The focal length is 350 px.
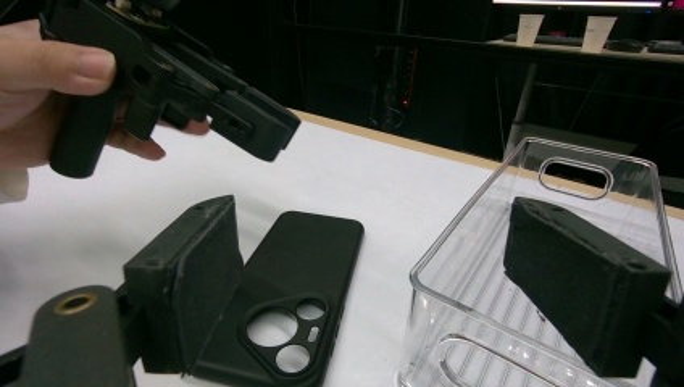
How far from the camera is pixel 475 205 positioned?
21.7 cm

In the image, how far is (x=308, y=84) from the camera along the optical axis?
5.720 ft

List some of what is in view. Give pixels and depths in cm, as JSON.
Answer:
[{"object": "case", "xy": [302, 258], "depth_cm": 26.1}]

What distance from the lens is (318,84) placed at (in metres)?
1.738

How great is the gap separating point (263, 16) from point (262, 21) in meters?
0.021

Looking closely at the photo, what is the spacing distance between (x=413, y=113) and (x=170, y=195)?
6.228 feet

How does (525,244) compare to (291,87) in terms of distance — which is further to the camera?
(291,87)

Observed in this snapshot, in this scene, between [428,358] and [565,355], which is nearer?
[565,355]

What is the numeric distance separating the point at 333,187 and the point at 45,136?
0.811 ft

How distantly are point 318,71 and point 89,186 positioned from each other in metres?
1.469

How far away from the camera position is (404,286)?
254 mm

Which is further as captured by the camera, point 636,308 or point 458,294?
point 458,294

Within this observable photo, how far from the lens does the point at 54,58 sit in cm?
15.8

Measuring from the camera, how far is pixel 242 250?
285 millimetres

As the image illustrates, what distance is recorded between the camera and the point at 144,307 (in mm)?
66

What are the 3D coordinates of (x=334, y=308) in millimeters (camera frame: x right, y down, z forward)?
(-4, 73, 219)

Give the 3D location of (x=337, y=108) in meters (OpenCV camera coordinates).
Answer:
(-0.017, -0.424, 1.781)

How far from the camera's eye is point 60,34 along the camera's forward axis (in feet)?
0.546
